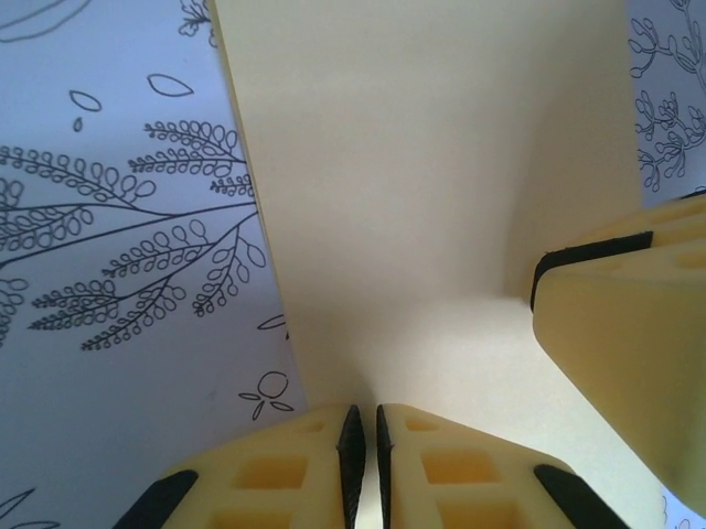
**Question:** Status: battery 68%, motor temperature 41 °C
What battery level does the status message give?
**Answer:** 68%

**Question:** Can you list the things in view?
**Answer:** There is a plain cream sheet or board, a white surface with black plant drawings, two yellow jaws with black tips, and another yellow part with a black edge at the right.

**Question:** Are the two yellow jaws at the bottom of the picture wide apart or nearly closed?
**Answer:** They are nearly closed, with only a narrow gap between their black tips.

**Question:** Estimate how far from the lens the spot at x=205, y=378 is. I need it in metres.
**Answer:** The depth is 0.080 m.

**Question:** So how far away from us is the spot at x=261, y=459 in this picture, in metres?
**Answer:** It's about 0.070 m away.

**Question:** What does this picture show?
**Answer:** A plain cream-coloured sheet or board lies over a white surface printed with black leafy branches, with yellow, black-edged gripper parts reaching in from the bottom and right.

